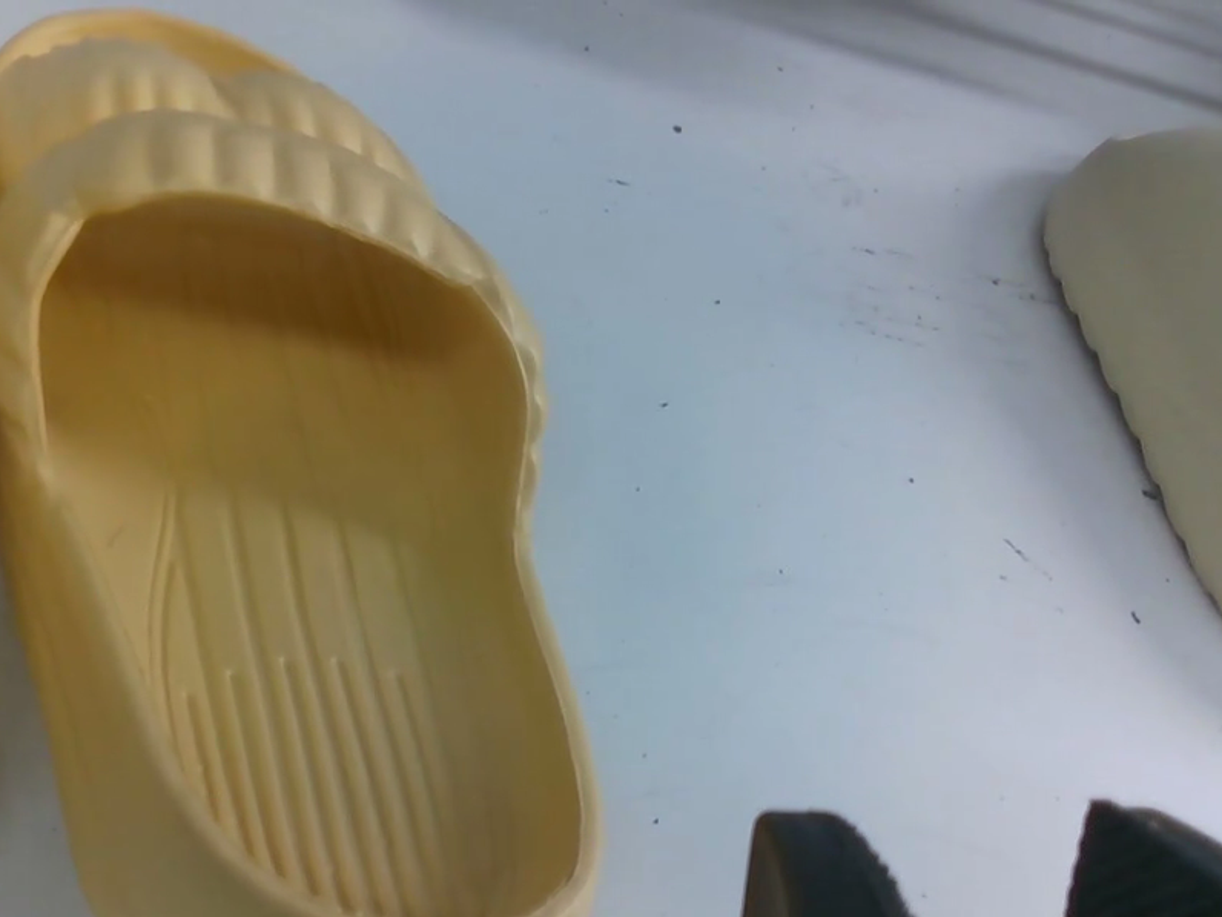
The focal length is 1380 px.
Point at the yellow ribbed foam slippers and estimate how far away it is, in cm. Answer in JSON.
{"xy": [272, 584], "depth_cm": 25.0}
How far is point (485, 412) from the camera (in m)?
0.28
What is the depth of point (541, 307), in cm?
35.2
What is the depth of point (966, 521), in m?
0.34
